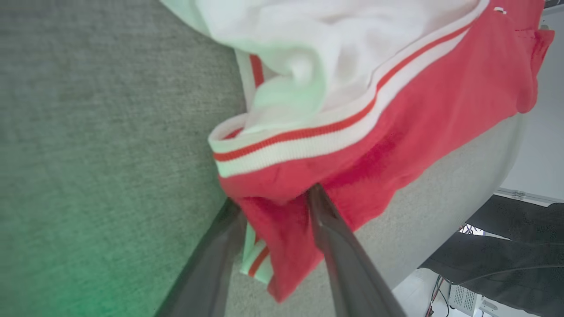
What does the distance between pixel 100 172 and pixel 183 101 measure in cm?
3.2

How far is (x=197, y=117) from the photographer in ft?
0.239

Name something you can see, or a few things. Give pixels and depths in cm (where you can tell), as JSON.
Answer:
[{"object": "garment", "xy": [396, 110]}, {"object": "cushion", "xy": [88, 154], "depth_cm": 5.7}]

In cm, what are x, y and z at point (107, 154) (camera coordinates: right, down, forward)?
(-5.0, -0.4, 6.0)

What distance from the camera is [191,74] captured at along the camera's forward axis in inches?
2.70

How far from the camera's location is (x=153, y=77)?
0.205 ft

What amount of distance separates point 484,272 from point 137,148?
74.6cm

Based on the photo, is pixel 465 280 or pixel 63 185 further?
pixel 465 280

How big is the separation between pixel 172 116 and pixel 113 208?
3.3cm

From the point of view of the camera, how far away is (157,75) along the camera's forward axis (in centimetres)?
6.3

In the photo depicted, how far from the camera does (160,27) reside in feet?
0.198

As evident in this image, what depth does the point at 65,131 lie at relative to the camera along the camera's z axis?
5.2 centimetres

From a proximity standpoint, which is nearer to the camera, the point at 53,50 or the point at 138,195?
the point at 53,50

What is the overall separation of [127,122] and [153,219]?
0.106 ft

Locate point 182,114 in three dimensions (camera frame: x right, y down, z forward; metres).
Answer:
(-0.033, -0.018, 0.070)

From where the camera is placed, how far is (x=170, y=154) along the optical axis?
70 millimetres

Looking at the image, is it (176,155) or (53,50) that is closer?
(53,50)

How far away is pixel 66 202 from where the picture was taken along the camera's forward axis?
0.186ft
